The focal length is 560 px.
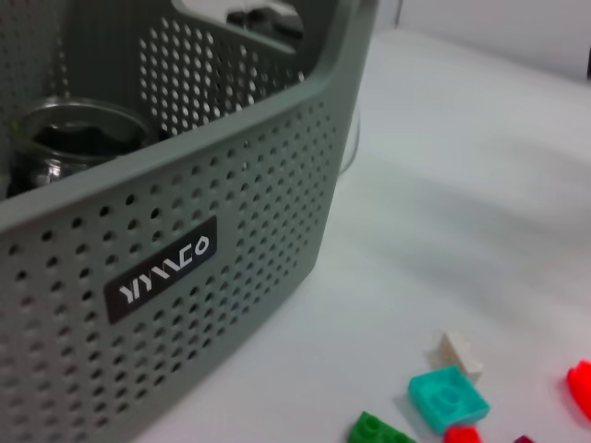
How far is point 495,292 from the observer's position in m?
0.411

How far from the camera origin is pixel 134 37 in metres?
0.434

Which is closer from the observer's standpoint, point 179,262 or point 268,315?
point 179,262

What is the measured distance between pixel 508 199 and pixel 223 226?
36.2 cm

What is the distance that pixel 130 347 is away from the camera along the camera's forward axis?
0.229m

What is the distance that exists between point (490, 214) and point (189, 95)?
0.278 meters

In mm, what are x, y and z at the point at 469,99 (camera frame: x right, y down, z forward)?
(230, -162, 724)

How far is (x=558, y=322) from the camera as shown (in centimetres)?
39.3

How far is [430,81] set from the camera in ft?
2.499

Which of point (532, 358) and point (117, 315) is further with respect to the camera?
point (532, 358)

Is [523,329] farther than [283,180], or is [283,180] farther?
[523,329]

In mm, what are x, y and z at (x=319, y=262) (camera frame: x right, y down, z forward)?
(22, 27, 412)

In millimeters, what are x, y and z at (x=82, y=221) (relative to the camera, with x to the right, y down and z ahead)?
(-65, -1, 177)

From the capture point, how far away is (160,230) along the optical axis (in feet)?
0.692

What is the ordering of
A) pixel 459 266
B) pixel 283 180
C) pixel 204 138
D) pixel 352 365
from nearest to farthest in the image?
pixel 204 138, pixel 283 180, pixel 352 365, pixel 459 266

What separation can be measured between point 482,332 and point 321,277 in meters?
0.112

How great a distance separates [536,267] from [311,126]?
0.257 m

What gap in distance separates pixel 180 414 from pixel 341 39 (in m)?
0.202

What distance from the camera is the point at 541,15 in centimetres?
83.2

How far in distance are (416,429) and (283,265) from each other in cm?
11.4

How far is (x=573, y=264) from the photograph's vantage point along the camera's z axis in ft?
1.486

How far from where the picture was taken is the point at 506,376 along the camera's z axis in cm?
34.5

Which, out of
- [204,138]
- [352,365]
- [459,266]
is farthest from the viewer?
[459,266]
